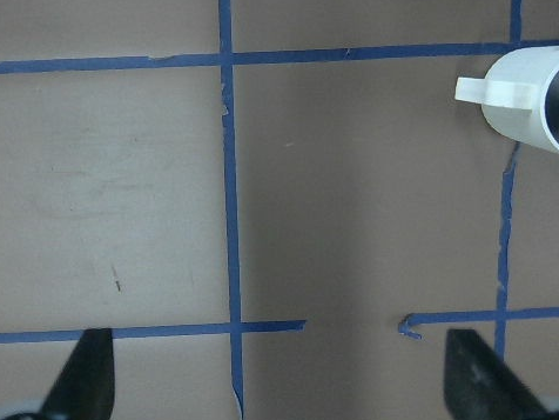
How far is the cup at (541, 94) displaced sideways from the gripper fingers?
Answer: Looks like 19.3 centimetres to the right.
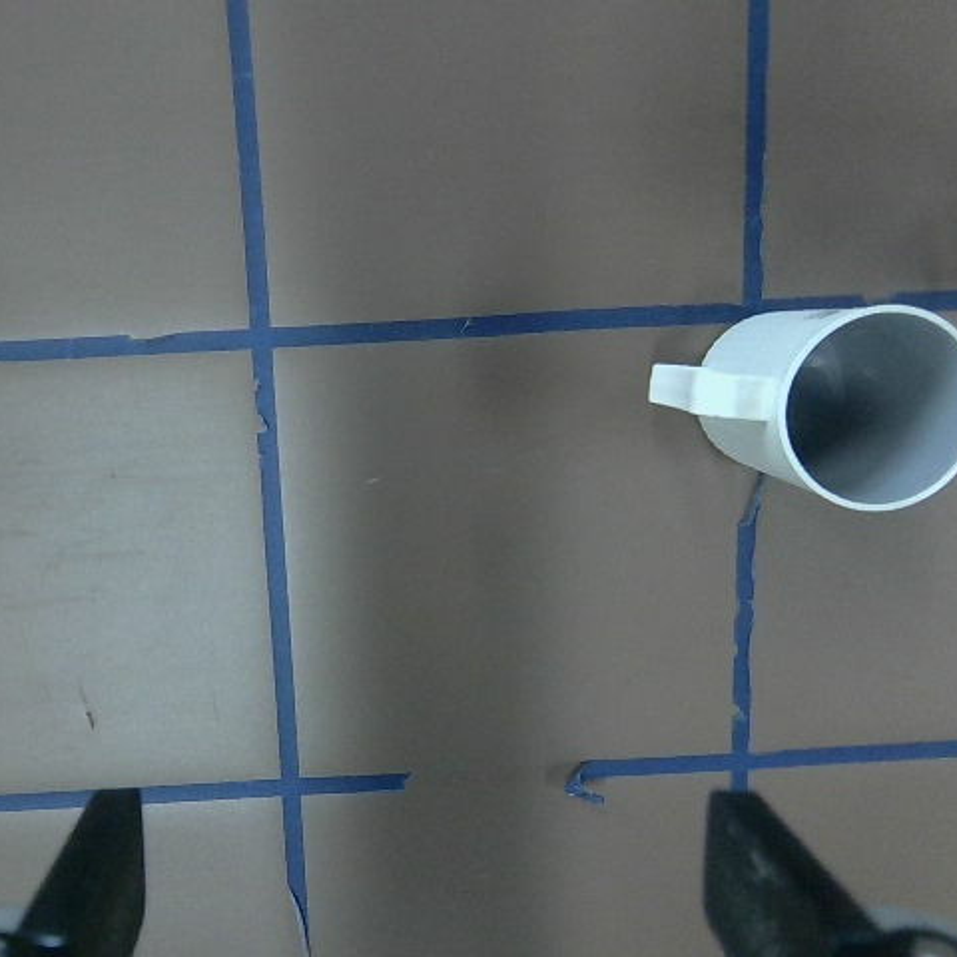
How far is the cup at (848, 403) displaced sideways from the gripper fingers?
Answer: Looks like 23.3 centimetres to the right.
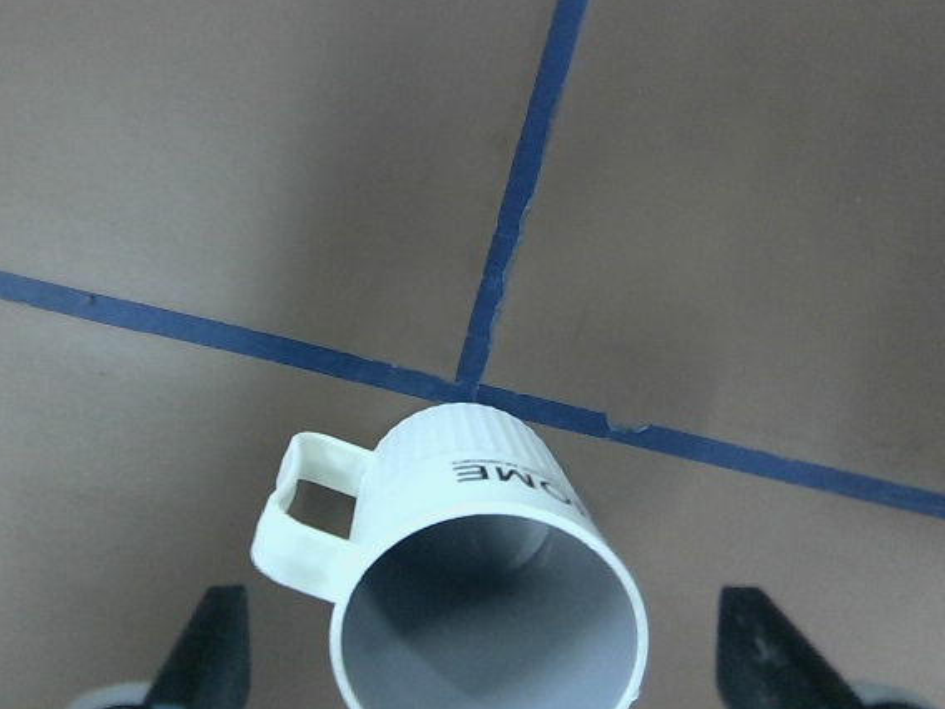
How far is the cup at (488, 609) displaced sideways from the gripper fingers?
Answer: Looks like 1.3 centimetres to the right.
